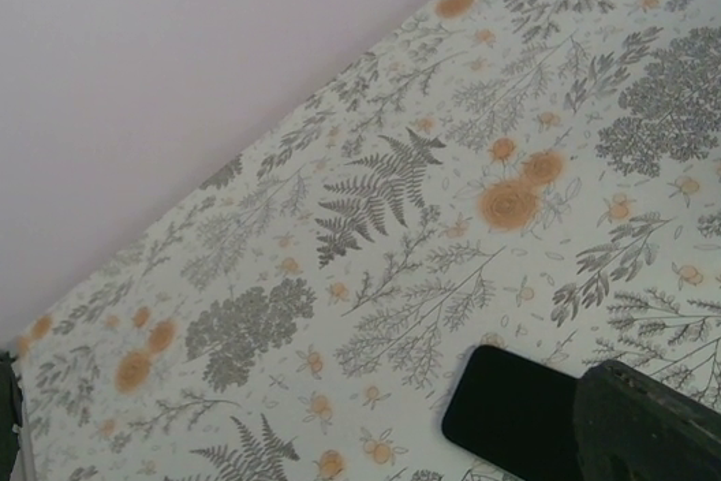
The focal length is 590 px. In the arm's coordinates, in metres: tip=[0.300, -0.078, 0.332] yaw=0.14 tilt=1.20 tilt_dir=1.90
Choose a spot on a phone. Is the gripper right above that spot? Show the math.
Phone: pixel (508, 420)
Spot straight below the gripper: below the picture
Offset right in the picture ≈ -0.008 m
Offset up in the picture ≈ 0.093 m
Picture right, in the arm's axes = (cos(yaw), sin(yaw)) = (cos(0.14), sin(0.14)) = (0.990, 0.140)
Picture up, in the arm's axes = (-sin(yaw), cos(yaw)) = (-0.140, 0.990)
Move = offset right × picture right + offset up × picture up = -0.008 × (0.990, 0.140) + 0.093 × (-0.140, 0.990) = (-0.021, 0.091) m
Goal = tip + move = (0.300, -0.078) + (-0.021, 0.091) = (0.279, 0.013) m
Distance to move = √((-0.021)² + 0.091²) = 0.093 m
Lined up (within 0.02 m)? 0.093 ≥ 0.02, so no
